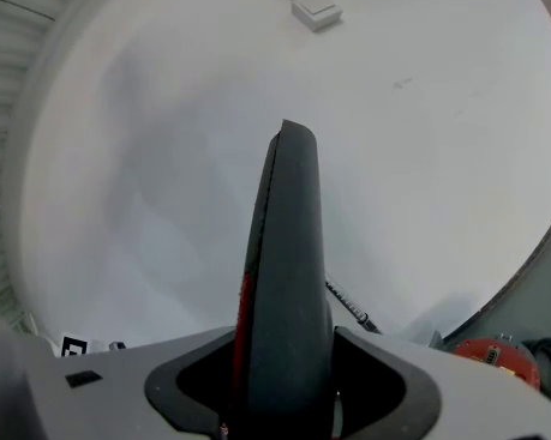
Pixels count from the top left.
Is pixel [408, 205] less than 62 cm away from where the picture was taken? yes
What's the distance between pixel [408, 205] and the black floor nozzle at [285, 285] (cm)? 49 cm
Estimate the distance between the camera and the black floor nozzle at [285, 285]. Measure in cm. 9 cm
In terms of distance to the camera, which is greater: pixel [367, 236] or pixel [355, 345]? pixel [367, 236]
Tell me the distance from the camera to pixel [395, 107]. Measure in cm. 36 cm
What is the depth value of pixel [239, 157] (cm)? 43 cm
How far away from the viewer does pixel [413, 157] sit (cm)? 39 cm
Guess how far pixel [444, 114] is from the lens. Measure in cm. 34 cm
